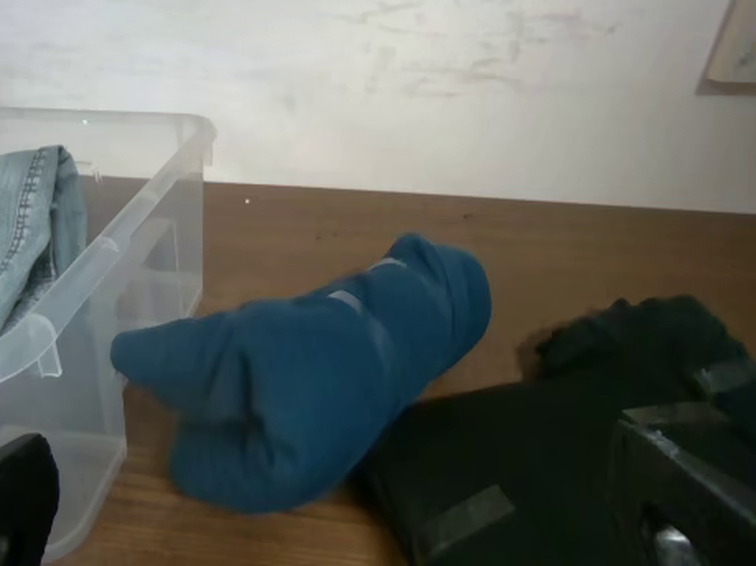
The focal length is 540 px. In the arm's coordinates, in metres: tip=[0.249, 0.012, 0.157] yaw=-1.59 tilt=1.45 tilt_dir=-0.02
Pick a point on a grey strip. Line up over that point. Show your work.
Grey strip: at (485, 507)
Spot straight below the gripper: below the picture
Gap right in the picture ≈ 0.073 m
Gap up in the picture ≈ 0.071 m
Picture right, in the arm's axes = (cos(yaw), sin(yaw)) = (cos(-1.59), sin(-1.59)) = (-0.019, -1.000)
Picture up, in the arm's axes = (-sin(yaw), cos(yaw)) = (1.000, -0.019)
Move = gap right × picture right + gap up × picture up = 0.073 × (-0.019, -1.000) + 0.071 × (1.000, -0.019) = (0.070, -0.074) m
Target = tip + move = (0.249, 0.012) + (0.070, -0.074) = (0.319, -0.062) m
Distance to move = √(0.070² + (-0.074)²) = 0.102 m
Already lined up (within 0.02 m)? 0.102 ≥ 0.02, so no
